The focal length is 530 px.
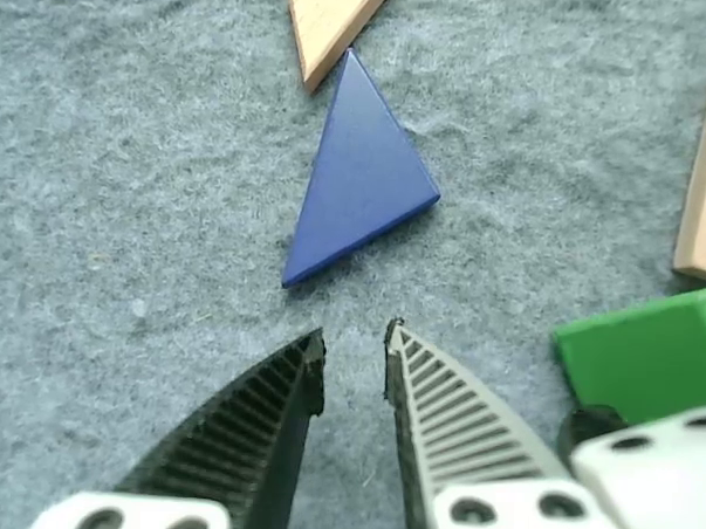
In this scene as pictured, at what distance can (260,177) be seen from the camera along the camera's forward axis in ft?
0.48

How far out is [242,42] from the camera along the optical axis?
0.15 m

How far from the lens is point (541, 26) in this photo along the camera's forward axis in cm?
14.9

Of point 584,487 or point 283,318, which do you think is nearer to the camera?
point 584,487

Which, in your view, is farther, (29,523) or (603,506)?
(29,523)

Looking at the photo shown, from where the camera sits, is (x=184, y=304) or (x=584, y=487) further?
(x=184, y=304)

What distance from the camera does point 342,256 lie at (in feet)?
0.47

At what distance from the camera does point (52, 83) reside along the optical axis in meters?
0.15

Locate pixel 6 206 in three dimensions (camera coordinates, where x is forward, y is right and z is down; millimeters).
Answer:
(150, -99, -17)

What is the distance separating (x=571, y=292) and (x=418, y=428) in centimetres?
6.9

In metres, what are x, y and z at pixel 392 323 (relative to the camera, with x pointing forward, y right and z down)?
(0.126, 0.009, 0.014)

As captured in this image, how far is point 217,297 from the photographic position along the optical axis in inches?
5.62

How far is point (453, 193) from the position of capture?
0.470 ft

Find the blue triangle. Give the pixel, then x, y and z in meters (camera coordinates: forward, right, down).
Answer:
[358,180], at (0.136, 0.001, -0.022)

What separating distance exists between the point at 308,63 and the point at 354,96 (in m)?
0.01

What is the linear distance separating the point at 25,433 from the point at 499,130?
15.1 cm

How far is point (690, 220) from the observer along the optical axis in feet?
0.44

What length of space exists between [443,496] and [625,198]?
0.10 metres

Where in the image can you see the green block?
(645, 351)
